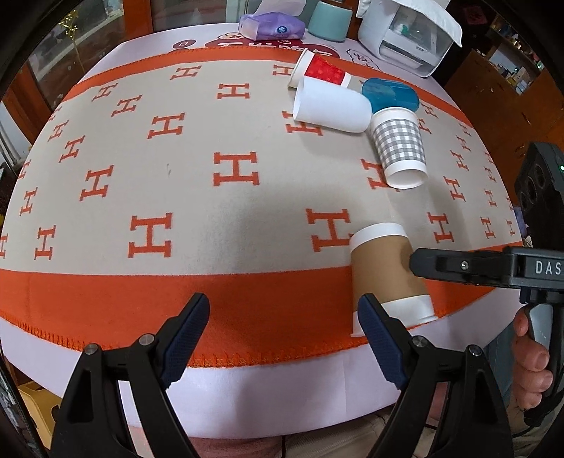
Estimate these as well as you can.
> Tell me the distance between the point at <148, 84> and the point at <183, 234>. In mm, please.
They're about 301 millimetres apart.
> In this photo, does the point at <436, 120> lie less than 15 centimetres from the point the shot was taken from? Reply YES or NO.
NO
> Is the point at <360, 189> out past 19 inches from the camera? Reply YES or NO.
NO
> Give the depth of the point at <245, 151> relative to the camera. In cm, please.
Maybe 22.2 centimetres.
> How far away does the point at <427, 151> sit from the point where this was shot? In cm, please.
29.0 centimetres from the camera.
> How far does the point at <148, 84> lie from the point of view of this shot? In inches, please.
9.7 inches or so.
